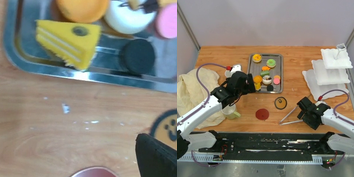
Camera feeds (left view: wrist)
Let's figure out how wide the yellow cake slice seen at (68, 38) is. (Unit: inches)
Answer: 1.8 in
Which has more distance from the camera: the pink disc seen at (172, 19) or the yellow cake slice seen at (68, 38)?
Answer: The pink disc is the more distant one.
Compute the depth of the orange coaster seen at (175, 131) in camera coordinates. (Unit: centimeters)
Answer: 35.3 cm.
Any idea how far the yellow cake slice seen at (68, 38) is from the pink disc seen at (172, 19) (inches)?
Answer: Roughly 6.2 in in a straight line.
